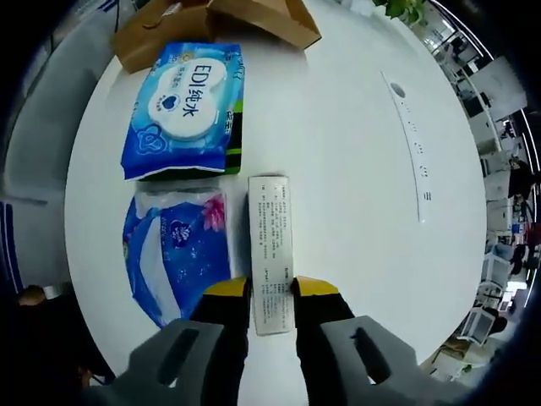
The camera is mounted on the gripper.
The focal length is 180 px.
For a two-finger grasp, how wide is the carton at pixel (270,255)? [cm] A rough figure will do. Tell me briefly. Edge to edge, the carton at pixel (270,255) spans 3 cm.
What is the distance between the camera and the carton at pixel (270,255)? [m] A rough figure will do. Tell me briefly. From the lens, the carton at pixel (270,255) is about 0.11 m away.
